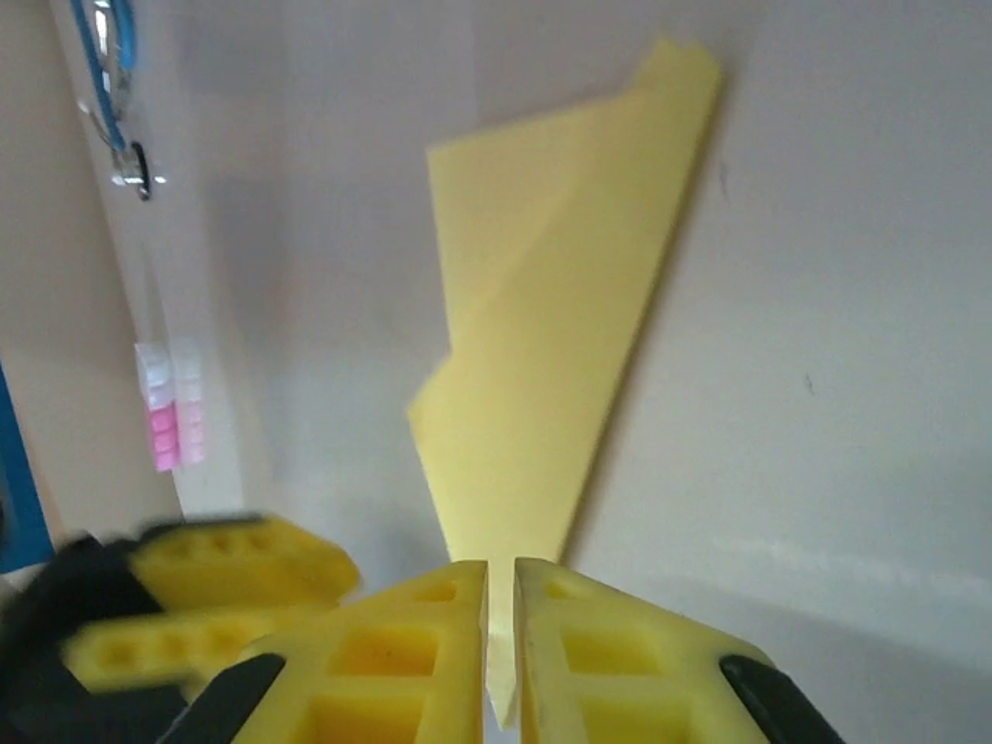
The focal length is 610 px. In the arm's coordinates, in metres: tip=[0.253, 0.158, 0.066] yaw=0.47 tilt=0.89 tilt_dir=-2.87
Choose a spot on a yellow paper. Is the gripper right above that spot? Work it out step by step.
Yellow paper: pixel (546, 287)
Where the gripper would land: (708, 479)
Gap right in the image: about -0.049 m
Gap up in the image: about 0.034 m
Image right, in the arm's axes = (cos(yaw), sin(yaw)) = (cos(0.47), sin(0.47)) = (0.892, 0.453)
Image up, in the arm's axes = (-sin(yaw), cos(yaw)) = (-0.453, 0.892)
Move = gap right * image right + gap up * image up = -0.049 * (0.892, 0.453) + 0.034 * (-0.453, 0.892) = (-0.059, 0.008) m
New position = tip + move = (0.253, 0.158) + (-0.059, 0.008) = (0.194, 0.166) m
Length of the move = sqrt((-0.059)^2 + 0.008^2) = 0.060 m
Lined up (within 0.02 m)? 0.060 >= 0.02, so no
